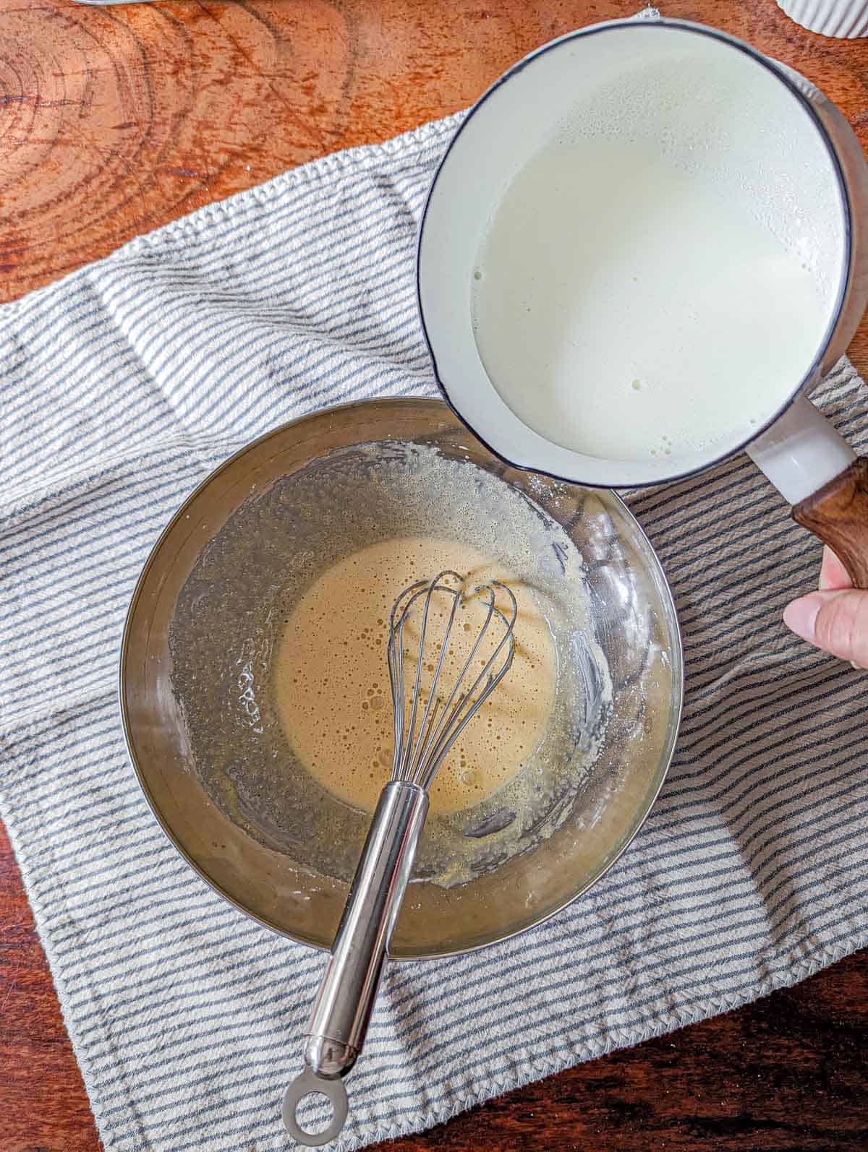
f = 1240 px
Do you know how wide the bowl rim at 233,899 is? Best guess: 20.5 centimetres.
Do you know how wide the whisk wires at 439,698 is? Best guess: 4.5 centimetres.
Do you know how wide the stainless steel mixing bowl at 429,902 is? Best guess: 21.1 centimetres.
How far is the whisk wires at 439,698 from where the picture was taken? 51.0 centimetres.
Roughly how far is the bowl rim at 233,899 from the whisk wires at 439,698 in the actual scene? My estimate is 12.0 centimetres.
